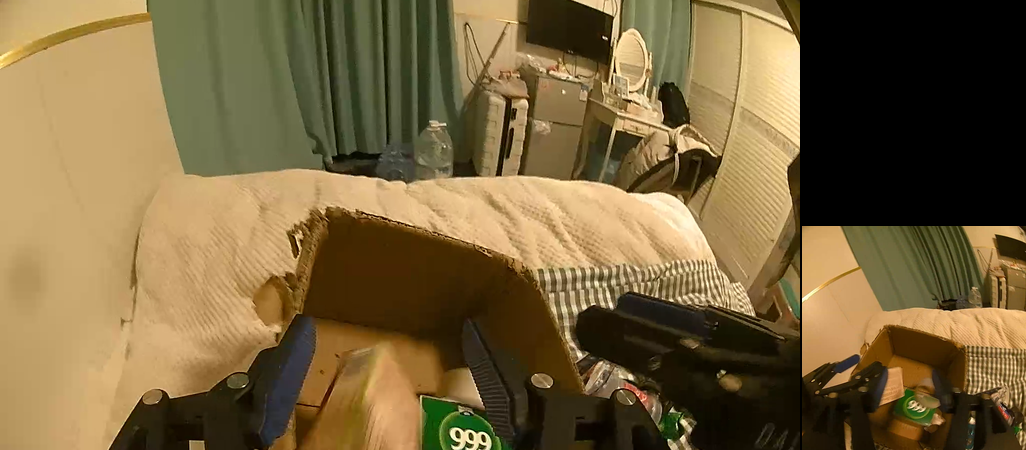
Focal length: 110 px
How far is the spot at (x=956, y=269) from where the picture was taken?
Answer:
65.5 inches
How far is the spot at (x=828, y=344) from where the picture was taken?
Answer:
20.9 inches
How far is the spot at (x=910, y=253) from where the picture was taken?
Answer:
49.7 inches
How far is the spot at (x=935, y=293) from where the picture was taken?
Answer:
78.1 inches
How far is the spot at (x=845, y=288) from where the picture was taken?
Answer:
23.6 inches
